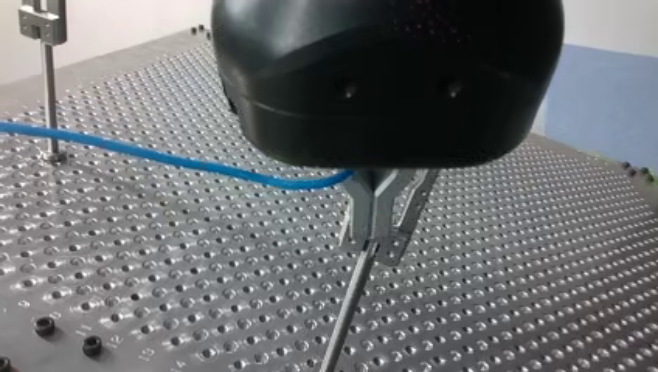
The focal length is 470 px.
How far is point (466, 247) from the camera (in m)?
0.46
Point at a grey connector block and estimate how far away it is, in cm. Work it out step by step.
Position in the image: (42, 24)
Endpoints: (20, 23), (65, 23)
Size in the image = 65 - 20 = 45 px
Actual size ~ 3.4 cm
Distance from the camera = focal length * actual size / size in the image = 470 * 3.4 / 45 = 35.5 cm
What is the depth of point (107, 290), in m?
0.30
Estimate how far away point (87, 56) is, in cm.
145.2
